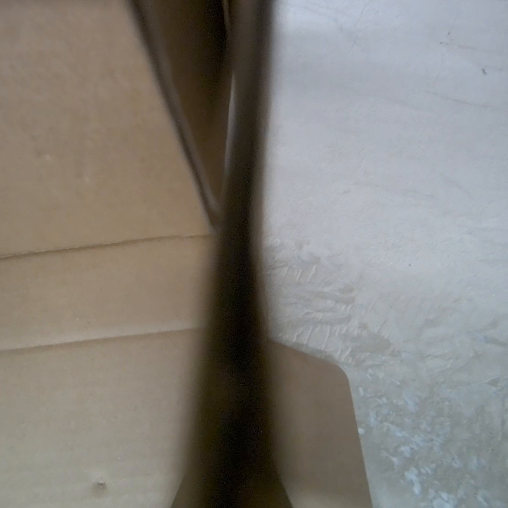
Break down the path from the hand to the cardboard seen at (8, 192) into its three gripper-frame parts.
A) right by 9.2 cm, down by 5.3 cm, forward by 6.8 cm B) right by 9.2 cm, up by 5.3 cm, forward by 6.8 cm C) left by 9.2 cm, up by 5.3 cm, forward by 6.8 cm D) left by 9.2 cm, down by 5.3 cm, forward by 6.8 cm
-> C
